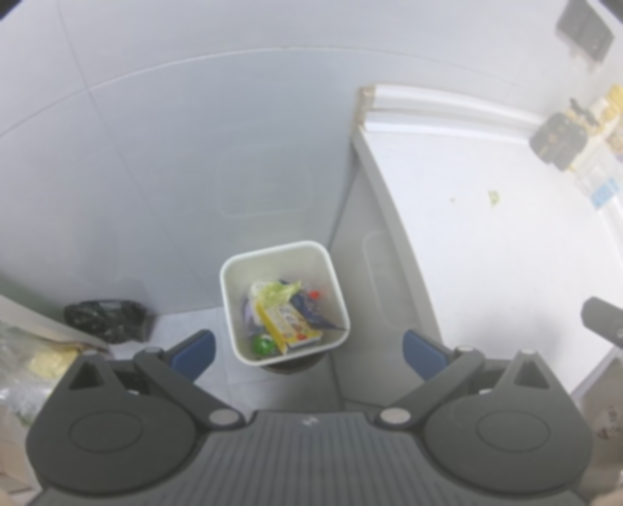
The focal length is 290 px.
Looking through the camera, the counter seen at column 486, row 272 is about 268 millimeters away.
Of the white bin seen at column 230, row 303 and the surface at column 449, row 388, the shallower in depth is the surface at column 449, row 388.
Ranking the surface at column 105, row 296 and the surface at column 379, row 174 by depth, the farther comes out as the surface at column 105, row 296.
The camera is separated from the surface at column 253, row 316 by 547 millimeters.
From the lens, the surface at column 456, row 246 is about 274 millimeters away.
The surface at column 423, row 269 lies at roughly 258 millimeters from the camera.
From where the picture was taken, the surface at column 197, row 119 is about 275 millimeters away.
